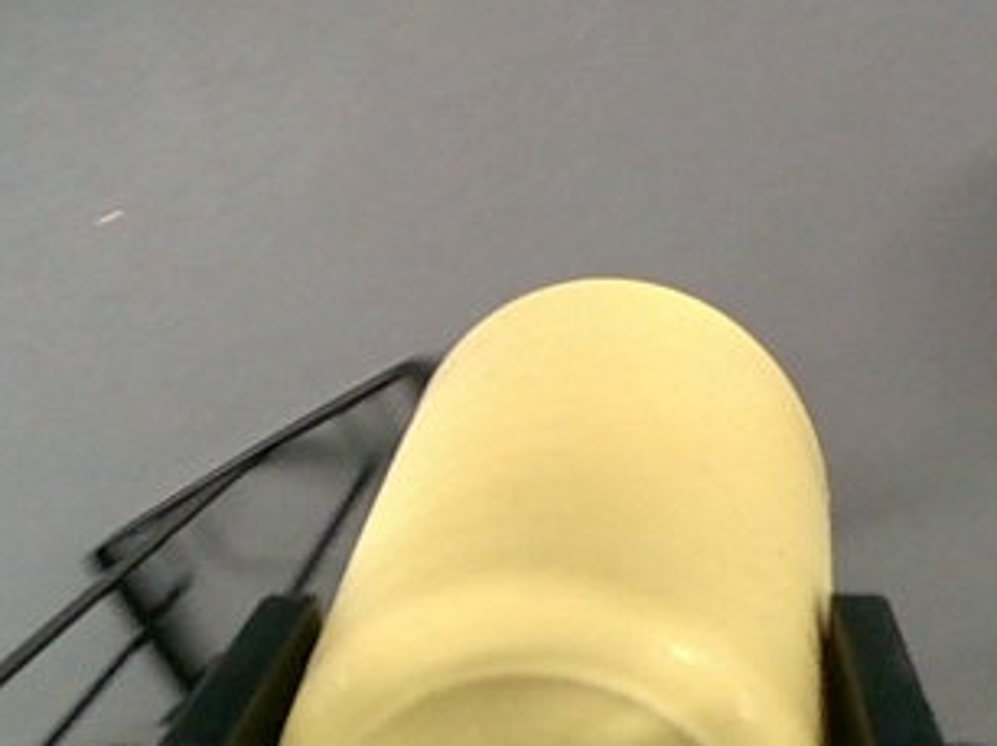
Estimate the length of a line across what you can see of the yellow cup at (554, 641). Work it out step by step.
True size ≈ 5.3 cm
Edges: (324, 641), (819, 641)
Size in the image = 819 - 324 = 495 px
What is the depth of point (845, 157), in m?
0.34
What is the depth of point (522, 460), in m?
0.14
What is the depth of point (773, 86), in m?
0.34
